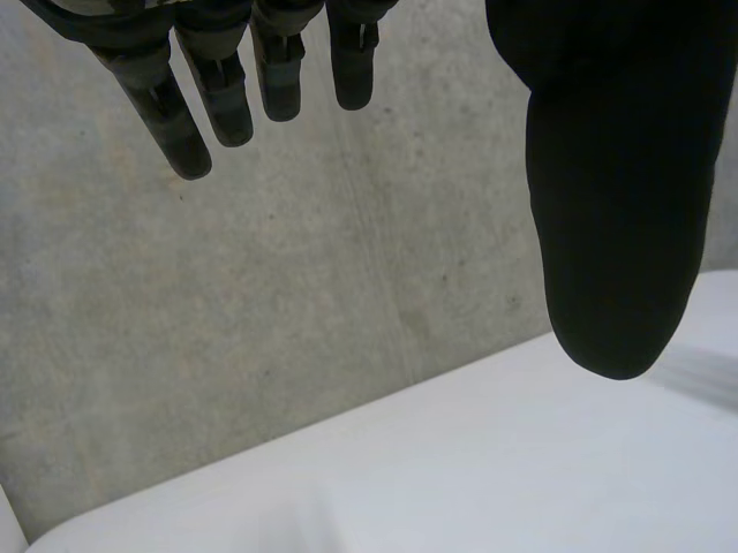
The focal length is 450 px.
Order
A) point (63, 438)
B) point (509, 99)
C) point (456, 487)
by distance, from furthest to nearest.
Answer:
point (509, 99) → point (63, 438) → point (456, 487)

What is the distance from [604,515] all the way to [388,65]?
0.632 meters

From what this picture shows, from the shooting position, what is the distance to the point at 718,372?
598 millimetres

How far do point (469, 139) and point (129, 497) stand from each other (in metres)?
0.730

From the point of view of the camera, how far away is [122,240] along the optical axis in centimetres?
59.9

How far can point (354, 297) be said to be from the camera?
0.694 m

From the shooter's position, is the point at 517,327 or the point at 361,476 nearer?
the point at 361,476

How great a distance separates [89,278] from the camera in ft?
1.942

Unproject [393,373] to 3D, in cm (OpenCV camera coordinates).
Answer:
(3.8, 14.9, 72.2)

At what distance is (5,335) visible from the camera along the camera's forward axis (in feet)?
1.876

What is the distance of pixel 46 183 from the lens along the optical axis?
1.867 ft

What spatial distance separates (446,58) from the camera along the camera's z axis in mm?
700

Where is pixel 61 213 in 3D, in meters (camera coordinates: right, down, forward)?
(-0.397, -0.086, 0.577)

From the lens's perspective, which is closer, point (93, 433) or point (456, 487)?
point (456, 487)

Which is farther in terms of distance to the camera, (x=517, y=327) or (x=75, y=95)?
(x=517, y=327)

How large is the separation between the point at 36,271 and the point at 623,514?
2.365 feet

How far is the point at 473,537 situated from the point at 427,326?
350 mm

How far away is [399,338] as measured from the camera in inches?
28.35

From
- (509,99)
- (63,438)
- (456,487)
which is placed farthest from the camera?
(509,99)

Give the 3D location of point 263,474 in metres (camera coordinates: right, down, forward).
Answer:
(-0.142, 0.258, 0.599)

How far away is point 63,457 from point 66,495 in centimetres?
5.4

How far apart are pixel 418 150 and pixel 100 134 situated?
0.439 meters

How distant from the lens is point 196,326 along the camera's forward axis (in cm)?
63.4
